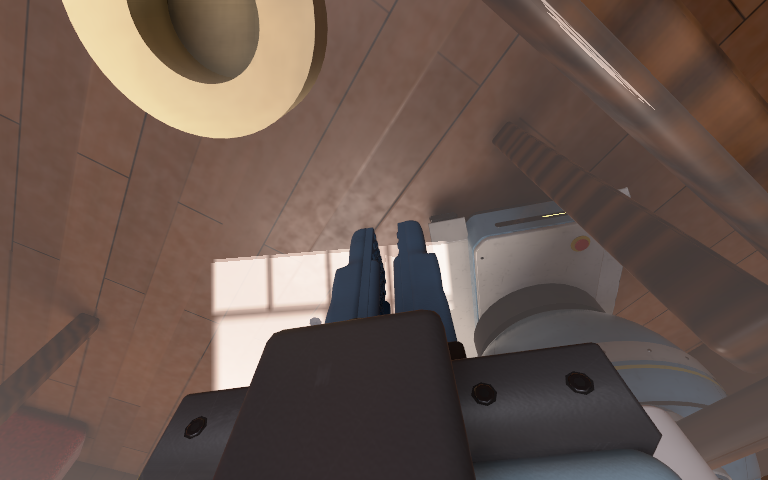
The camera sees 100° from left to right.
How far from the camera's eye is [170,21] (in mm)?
108

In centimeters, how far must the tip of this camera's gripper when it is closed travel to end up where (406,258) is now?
3.4

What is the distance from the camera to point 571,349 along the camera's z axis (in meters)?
0.067

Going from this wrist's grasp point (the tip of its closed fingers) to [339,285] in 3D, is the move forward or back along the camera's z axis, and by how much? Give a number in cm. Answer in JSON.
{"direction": "back", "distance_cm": 4.1}

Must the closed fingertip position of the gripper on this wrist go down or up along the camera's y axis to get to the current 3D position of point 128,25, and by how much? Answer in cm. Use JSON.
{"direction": "up", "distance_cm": 6.5}

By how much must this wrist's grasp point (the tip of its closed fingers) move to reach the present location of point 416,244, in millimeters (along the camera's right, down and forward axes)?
(10, -2, -27)

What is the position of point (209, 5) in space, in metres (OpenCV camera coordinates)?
(-0.057, -0.077, 0.106)

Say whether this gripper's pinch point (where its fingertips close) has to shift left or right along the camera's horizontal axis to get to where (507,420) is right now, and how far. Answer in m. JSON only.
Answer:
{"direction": "right", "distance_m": 0.019}

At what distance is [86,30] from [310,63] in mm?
63

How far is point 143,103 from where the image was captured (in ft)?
0.332

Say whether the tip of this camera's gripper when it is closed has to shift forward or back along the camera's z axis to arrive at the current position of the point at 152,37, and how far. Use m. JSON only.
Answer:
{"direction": "back", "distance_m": 0.060}

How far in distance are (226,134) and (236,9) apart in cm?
4.1

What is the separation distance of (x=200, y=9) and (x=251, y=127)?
0.043 metres

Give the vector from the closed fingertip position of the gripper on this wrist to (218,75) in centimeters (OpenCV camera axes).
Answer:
(-6.2, -6.3, -4.3)

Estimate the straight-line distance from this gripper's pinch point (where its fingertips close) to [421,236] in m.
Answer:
0.026

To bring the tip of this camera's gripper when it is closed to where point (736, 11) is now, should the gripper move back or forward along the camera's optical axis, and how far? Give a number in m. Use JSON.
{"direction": "forward", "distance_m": 0.589}

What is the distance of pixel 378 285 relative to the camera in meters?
0.117

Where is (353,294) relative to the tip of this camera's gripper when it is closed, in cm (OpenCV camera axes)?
(-1.4, 1.4, -4.7)

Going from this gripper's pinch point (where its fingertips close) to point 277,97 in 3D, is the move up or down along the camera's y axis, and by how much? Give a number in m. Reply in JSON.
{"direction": "up", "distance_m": 0.048}

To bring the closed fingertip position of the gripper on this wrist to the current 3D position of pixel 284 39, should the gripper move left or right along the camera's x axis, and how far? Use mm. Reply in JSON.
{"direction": "left", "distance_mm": 32}
